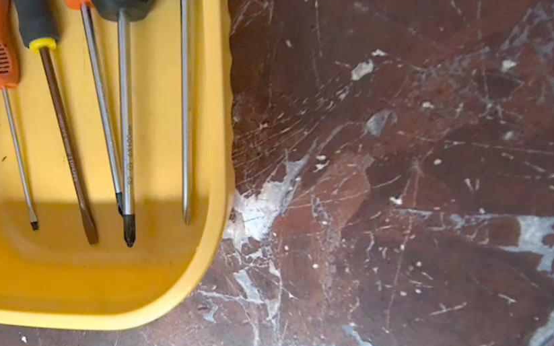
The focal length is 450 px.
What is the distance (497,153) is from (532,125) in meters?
0.015

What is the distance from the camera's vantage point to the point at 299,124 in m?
0.215

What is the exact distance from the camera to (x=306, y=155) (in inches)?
8.45

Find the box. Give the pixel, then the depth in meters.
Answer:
[35,295], 0.178 meters

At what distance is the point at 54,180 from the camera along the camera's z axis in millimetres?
227

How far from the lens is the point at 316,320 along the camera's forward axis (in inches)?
8.45

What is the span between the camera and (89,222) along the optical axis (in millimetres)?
221

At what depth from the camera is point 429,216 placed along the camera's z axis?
20.9cm

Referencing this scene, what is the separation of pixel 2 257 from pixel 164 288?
0.110 metres

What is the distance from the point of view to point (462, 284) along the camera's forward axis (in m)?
0.207

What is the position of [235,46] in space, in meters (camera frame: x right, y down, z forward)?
(-0.022, -0.055, 0.218)

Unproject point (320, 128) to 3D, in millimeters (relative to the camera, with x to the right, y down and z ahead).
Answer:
(17, -18, 214)

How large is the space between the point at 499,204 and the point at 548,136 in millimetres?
29

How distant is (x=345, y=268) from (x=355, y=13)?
0.103 m

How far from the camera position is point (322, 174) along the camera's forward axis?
214mm
